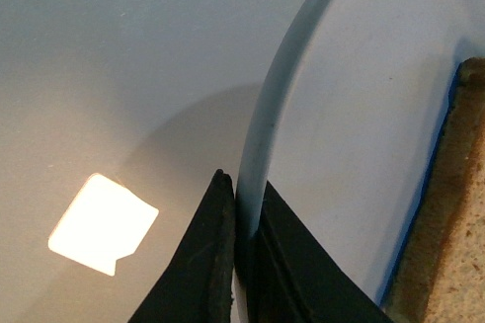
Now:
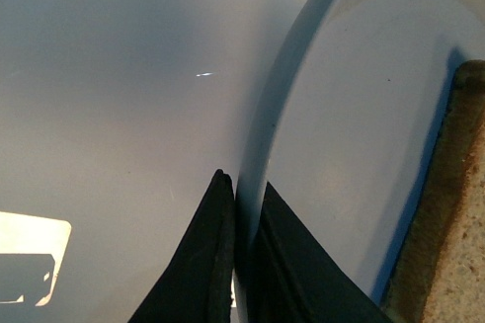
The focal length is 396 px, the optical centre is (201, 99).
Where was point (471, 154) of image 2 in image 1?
moved
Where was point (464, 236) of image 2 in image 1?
moved
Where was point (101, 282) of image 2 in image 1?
out of view
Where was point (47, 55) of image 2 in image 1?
hidden
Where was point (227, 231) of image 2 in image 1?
on the gripper
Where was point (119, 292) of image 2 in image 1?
out of view
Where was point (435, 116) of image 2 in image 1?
moved
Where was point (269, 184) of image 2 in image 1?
on the gripper
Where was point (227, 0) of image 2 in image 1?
out of view
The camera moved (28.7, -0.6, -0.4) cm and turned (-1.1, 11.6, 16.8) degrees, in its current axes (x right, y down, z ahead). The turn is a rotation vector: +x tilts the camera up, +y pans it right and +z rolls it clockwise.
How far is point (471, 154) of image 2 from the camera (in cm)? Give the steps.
Same point in image 1: it moved, so can't triangulate
Depth by eye ≈ 14.0 cm
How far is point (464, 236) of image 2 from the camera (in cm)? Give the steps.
Same point in image 1: it moved, so can't triangulate
Depth by eye ≈ 13.6 cm
